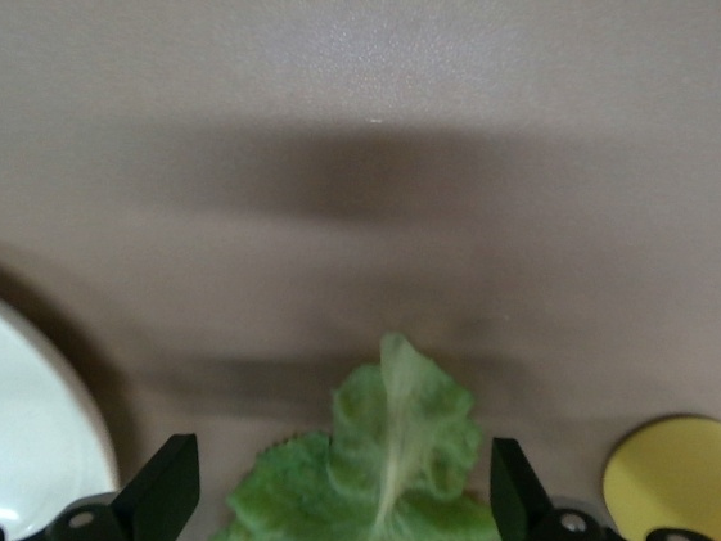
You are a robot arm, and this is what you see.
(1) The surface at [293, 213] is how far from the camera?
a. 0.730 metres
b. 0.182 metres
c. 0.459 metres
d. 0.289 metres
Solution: b
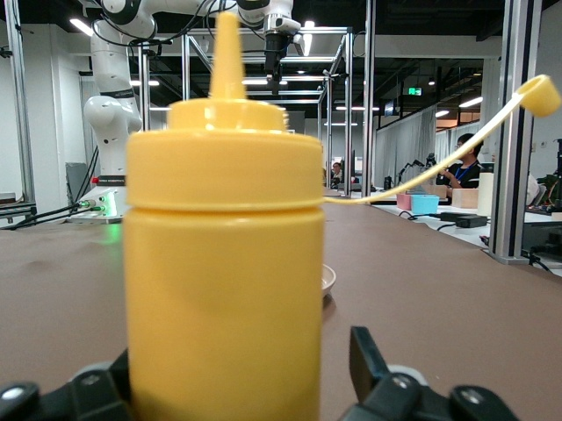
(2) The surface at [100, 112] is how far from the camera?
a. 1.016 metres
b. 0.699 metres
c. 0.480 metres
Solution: a
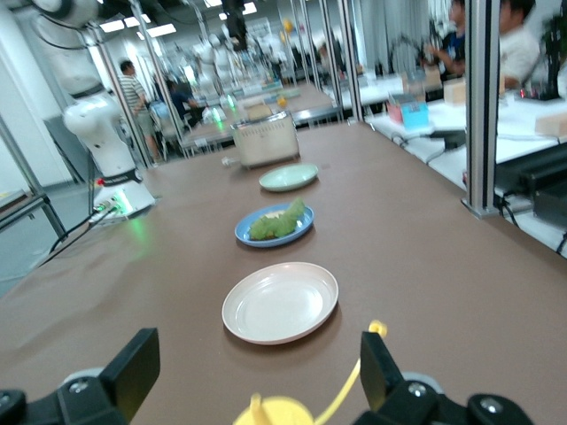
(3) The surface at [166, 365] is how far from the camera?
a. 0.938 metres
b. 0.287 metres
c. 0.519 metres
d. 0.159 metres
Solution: c
